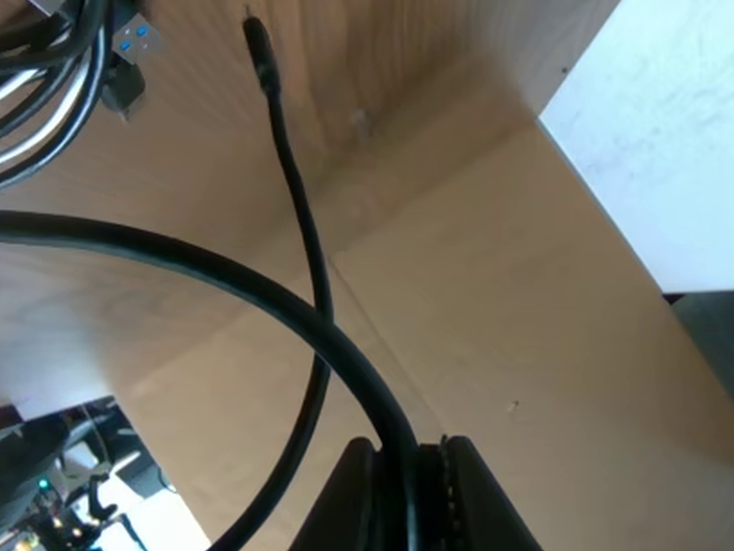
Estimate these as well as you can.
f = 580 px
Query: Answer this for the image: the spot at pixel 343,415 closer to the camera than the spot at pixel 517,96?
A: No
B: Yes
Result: A: No
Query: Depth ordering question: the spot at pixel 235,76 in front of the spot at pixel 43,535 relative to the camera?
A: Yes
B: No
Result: A: Yes
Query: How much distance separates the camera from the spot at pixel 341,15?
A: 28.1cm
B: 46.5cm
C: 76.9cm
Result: A: 28.1cm
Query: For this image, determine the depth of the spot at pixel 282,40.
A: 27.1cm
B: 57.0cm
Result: A: 27.1cm
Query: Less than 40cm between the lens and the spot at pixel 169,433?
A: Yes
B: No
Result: B: No
